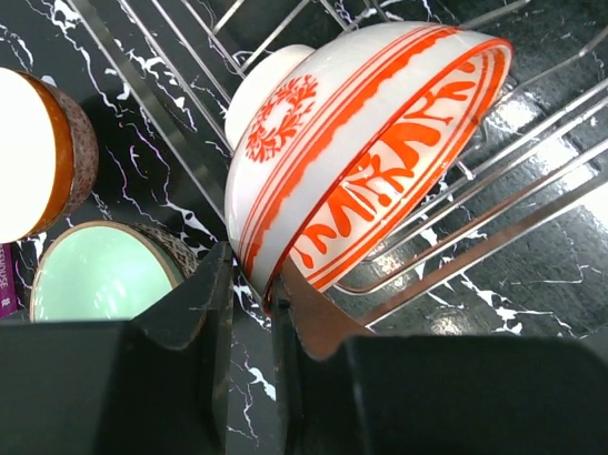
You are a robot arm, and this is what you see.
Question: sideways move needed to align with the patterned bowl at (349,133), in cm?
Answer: 2.3 centimeters right

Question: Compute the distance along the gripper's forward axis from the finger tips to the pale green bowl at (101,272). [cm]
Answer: roughly 6.8 centimeters

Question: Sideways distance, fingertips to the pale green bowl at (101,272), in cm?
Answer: 10.6 centimeters left

